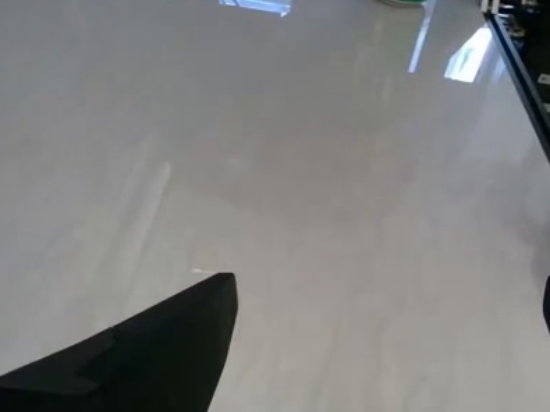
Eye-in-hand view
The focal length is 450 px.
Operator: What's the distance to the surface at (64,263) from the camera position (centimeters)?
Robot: 20.9 centimeters.
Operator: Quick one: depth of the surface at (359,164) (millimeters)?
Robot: 267 millimeters.
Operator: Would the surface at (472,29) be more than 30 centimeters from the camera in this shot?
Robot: Yes.
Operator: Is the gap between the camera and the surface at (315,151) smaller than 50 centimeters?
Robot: Yes.
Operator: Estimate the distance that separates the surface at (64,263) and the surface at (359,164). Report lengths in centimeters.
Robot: 16.1 centimeters.
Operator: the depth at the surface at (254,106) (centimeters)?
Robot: 30.0 centimeters.
